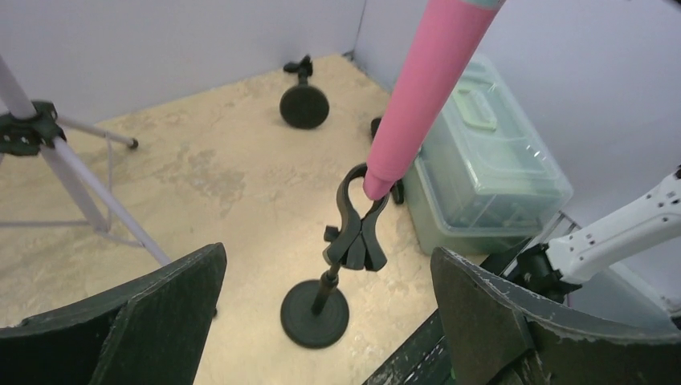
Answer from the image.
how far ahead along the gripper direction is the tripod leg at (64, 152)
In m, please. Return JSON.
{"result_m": 0.203}

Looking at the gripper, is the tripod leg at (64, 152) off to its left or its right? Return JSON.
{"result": "left"}

